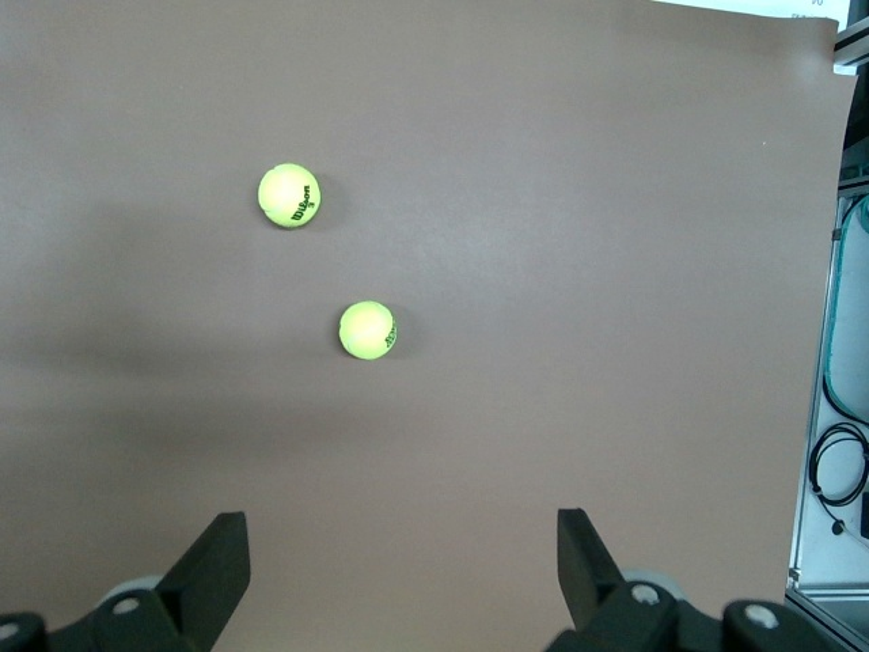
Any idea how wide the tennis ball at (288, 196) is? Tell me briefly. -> 2.6 in, roughly.
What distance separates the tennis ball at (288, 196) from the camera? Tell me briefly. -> 22.4 in from the camera.
